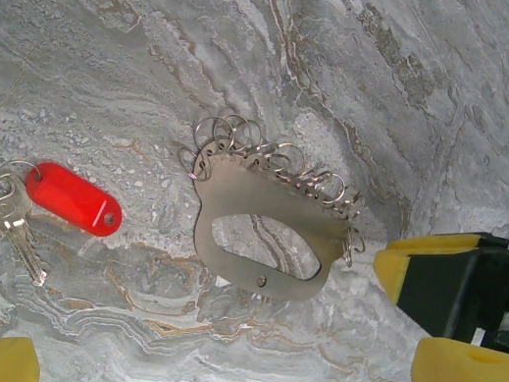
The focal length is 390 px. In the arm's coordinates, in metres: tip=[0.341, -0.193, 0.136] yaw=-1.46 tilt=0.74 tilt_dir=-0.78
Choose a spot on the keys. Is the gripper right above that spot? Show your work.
Keys: at (3, 210)
Going straight down, the gripper lands at: (84, 284)
Gap right in the image ≈ -0.035 m
Gap up in the image ≈ 0.037 m
Image right, in the arm's axes = (cos(yaw), sin(yaw)) = (cos(-1.46), sin(-1.46)) = (0.111, -0.994)
Image up, in the arm's axes = (-sin(yaw), cos(yaw)) = (0.994, 0.111)
Move = gap right * image right + gap up * image up = -0.035 * (0.111, -0.994) + 0.037 * (0.994, 0.111) = (0.033, 0.039) m
Goal = tip + move = (0.341, -0.193) + (0.033, 0.039) = (0.374, -0.154) m
Length of the move = sqrt(0.033^2 + 0.039^2) = 0.051 m
Lined up (within 0.02 m)? 0.051 >= 0.02, so no
